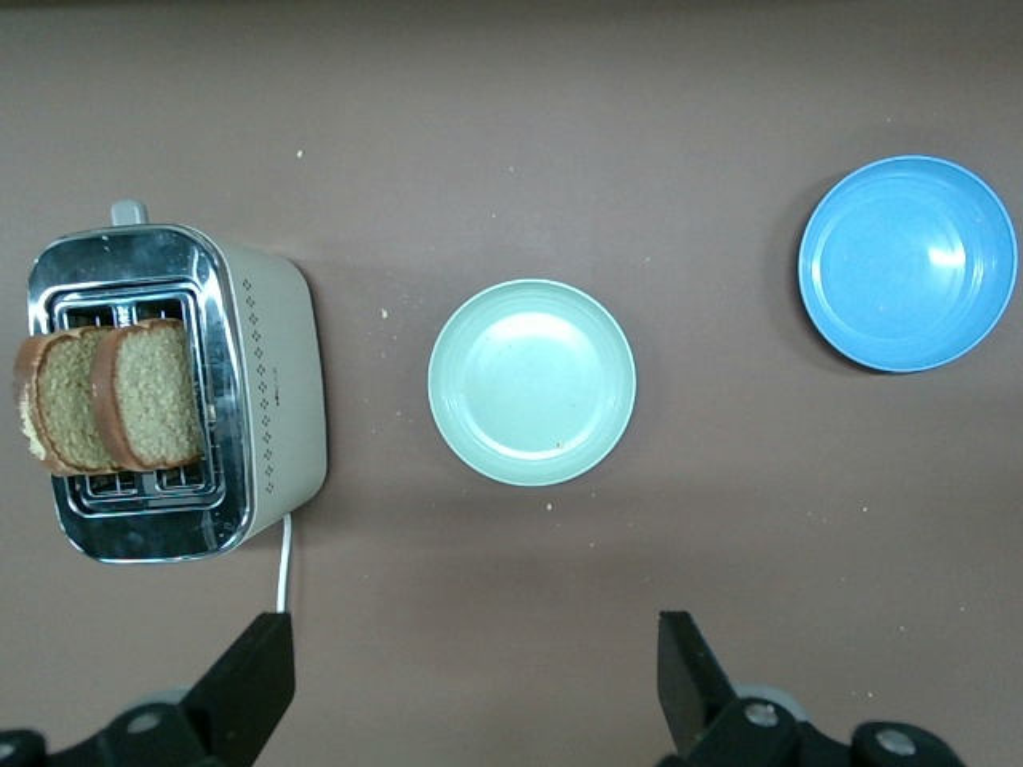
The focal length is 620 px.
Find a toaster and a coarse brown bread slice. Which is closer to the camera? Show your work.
Toaster: pixel (243, 304), depth: about 46.3 cm
Coarse brown bread slice: pixel (51, 363), depth: about 41.3 cm
Comparison: 41.3 < 46.3
Closer to the camera: coarse brown bread slice
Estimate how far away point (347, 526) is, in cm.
63.3
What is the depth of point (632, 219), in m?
0.597
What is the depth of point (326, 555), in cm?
63.7
